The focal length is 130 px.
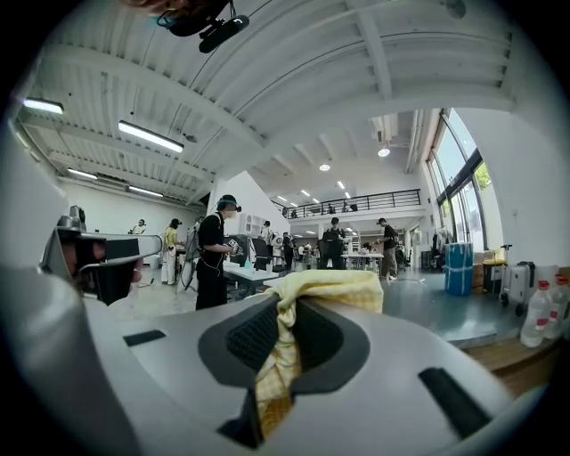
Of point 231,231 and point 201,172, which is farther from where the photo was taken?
point 231,231

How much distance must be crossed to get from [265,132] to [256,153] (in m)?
0.42

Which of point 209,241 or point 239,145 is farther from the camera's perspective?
point 239,145

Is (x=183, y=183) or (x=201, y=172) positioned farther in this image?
(x=183, y=183)

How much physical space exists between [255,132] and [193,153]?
154.2 centimetres

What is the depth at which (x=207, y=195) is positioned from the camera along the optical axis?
4.28 meters

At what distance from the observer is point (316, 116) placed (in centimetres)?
151.3

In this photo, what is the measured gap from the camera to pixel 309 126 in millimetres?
1597

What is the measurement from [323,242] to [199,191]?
13.296ft

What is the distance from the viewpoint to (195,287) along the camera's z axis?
102.42 inches

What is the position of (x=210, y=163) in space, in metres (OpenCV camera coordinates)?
(-1.828, -1.534, 2.764)

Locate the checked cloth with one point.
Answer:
(331, 288)

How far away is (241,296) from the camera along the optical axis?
70.92 inches

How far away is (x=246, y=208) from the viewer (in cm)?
457.7

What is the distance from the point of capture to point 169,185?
11.759 ft

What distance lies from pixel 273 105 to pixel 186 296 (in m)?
3.78

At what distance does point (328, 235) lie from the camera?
8.517 feet

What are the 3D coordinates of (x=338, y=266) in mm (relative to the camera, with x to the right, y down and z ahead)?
(1000, 759, 2478)
